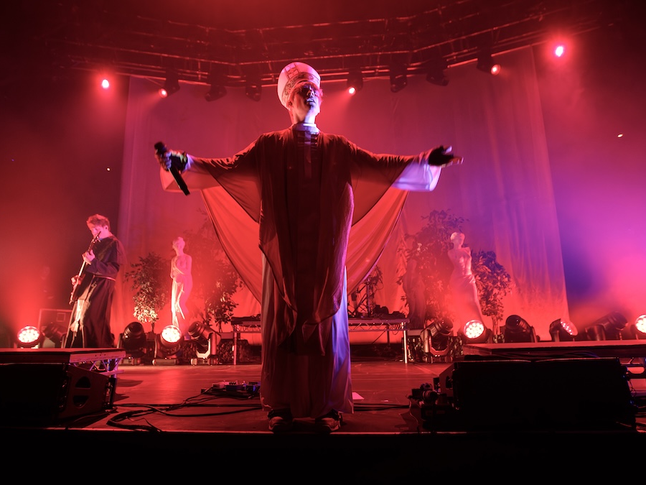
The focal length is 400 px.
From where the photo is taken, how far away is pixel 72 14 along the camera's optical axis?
27.8ft

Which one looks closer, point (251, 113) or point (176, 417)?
point (176, 417)

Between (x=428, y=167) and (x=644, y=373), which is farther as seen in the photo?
(x=644, y=373)

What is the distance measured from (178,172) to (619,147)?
33.7ft

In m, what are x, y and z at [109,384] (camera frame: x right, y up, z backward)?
(-1.36, -0.90, -2.51)

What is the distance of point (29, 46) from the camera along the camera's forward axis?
864 cm

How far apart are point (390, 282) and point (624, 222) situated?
5.17m

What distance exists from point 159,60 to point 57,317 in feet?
21.9

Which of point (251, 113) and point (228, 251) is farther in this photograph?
point (251, 113)

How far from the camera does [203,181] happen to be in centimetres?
241

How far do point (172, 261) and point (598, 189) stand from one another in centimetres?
965

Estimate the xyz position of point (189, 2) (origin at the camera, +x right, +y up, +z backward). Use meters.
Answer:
(-2.98, 5.34, -8.84)

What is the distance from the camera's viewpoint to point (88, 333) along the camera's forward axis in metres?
4.89

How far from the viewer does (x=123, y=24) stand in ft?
29.8

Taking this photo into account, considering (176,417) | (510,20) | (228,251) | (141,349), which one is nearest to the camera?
(176,417)

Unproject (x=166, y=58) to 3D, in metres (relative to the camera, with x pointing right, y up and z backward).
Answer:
(-3.96, 4.62, -9.97)

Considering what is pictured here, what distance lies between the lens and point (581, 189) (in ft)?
30.4

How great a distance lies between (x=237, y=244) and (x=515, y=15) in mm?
9610

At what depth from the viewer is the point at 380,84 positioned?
1063 cm

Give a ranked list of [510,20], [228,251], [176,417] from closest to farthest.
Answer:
[176,417]
[228,251]
[510,20]

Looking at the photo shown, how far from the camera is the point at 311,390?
2050 millimetres

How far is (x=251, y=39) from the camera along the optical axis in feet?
31.6

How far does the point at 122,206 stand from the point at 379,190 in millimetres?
8644
